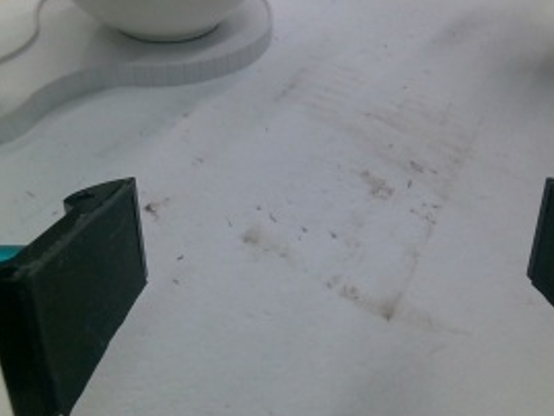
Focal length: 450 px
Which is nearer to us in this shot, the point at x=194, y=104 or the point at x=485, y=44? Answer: point at x=194, y=104
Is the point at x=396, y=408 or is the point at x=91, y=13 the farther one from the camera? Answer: point at x=91, y=13
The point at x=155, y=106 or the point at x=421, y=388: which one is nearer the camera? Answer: point at x=421, y=388
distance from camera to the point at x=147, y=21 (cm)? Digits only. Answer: 26.7
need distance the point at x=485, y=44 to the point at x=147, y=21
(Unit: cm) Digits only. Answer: 27.1
